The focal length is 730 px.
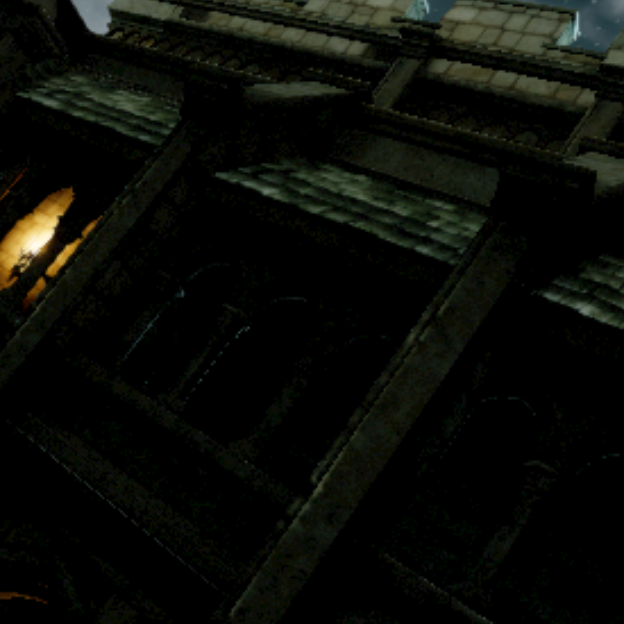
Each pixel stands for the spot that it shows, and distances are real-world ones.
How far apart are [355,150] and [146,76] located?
3917 millimetres

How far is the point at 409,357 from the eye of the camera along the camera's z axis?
18.9 feet

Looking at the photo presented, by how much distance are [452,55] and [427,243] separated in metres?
7.99

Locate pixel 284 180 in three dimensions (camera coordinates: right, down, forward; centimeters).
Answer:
(-35, -139, 802)

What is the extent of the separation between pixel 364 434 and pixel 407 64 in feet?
33.1

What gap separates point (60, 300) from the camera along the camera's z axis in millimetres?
6973

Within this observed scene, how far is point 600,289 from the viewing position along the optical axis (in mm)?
6557

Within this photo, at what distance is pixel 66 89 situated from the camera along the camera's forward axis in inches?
390

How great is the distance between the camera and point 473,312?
5.85 meters

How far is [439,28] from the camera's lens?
47.0 feet

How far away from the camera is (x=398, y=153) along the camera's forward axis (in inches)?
357

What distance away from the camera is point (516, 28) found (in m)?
13.8

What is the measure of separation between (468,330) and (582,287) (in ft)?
4.35

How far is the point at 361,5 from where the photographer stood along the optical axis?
50.0ft

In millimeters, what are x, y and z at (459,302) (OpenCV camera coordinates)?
(1096, -44, 5925)

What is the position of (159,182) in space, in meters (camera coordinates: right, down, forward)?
(-1.60, -1.32, 7.47)

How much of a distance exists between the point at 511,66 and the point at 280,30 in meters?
4.86

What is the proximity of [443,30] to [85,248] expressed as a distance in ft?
31.1
